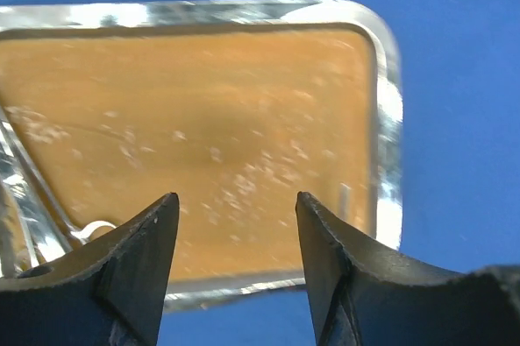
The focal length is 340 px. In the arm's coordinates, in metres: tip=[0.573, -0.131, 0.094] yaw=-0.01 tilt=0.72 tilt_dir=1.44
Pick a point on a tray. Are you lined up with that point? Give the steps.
Tray: at (143, 41)
Where the gripper would land if lowered straight down: (230, 165)
Error right in the image ~ -0.051 m
Error up in the image ~ 0.073 m
Image right, in the arm's axes = (cos(yaw), sin(yaw)) = (cos(-0.01), sin(-0.01)) = (1.000, -0.010)
Image up, in the arm's axes = (-sin(yaw), cos(yaw)) = (0.010, 1.000)
Move = error right * image right + error up * image up = -0.051 * (1.000, -0.010) + 0.073 * (0.010, 1.000) = (-0.050, 0.074) m
Target = tip + move = (0.573, -0.131) + (-0.050, 0.074) = (0.523, -0.057) m
Distance to move = sqrt((-0.050)**2 + 0.074**2) = 0.089 m
Lined up (within 0.02 m)? 0.089 >= 0.02, so no
